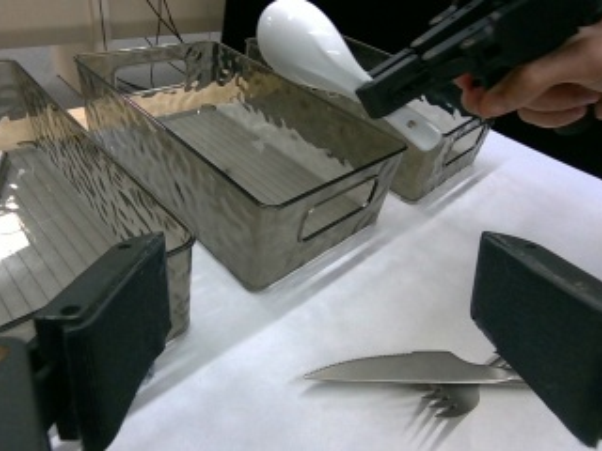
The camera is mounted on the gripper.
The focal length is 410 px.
Question: Say whether the spot at (589, 365) sits closer to the lens than the spot at (514, 386) does.
(1) Yes
(2) No
Answer: 1

Question: which one closer to camera, the spot at (102, 53) or the spot at (565, 384)?
(1) the spot at (102, 53)
(2) the spot at (565, 384)
Answer: 2

Question: Can you tell how far the spot at (266, 222) is from the camera?
(1) 20 inches
(2) 9 inches
(3) 14 inches
(4) 6 inches
Answer: 2

Question: Report the depth value at the spot at (72, 130).
(1) 44 inches
(2) 88 inches
(3) 11 inches
(4) 22 inches
Answer: 3

Question: At what distance from the camera does the spot at (190, 341) appear?
(1) 10 inches
(2) 6 inches
Answer: 1

Question: Determine the distance from the spot at (266, 222) to the spot at (72, 130).
(1) 3 inches
(2) 6 inches
Answer: 2

